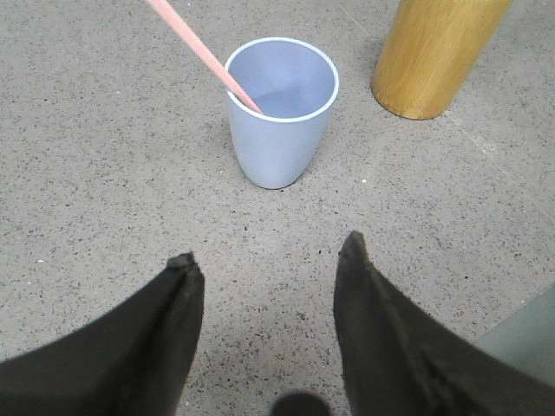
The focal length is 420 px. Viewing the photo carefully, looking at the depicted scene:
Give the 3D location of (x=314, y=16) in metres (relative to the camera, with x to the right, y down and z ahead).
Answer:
(0.041, -0.198, 0.492)

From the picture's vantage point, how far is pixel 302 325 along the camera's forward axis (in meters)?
0.305

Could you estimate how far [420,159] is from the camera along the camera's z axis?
15.42 inches

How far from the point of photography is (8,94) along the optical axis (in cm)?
39.8

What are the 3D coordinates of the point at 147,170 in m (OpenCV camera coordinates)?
(-0.112, -0.016, 0.365)

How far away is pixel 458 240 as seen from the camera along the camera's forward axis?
350mm

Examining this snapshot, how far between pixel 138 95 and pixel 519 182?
361mm

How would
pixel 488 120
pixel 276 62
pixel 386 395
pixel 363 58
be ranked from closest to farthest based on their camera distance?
pixel 386 395, pixel 276 62, pixel 488 120, pixel 363 58

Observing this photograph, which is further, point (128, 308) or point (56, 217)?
point (56, 217)

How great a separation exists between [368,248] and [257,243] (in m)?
0.089

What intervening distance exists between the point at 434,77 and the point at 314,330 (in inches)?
9.25

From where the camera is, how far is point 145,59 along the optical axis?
1.428ft

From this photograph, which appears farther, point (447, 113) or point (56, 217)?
point (447, 113)

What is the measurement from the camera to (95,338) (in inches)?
2.91

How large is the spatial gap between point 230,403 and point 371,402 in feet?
0.697

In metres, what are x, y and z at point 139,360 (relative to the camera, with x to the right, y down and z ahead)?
(-0.024, 0.030, 0.074)

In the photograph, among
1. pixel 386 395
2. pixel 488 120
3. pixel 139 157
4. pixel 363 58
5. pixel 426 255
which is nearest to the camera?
pixel 386 395

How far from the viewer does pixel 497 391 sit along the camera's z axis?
0.063 meters

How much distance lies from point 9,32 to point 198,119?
229 millimetres

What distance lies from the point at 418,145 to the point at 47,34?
39.2 centimetres

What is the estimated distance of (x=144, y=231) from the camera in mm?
335

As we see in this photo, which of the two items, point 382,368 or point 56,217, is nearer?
point 382,368

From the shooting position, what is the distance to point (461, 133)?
412mm
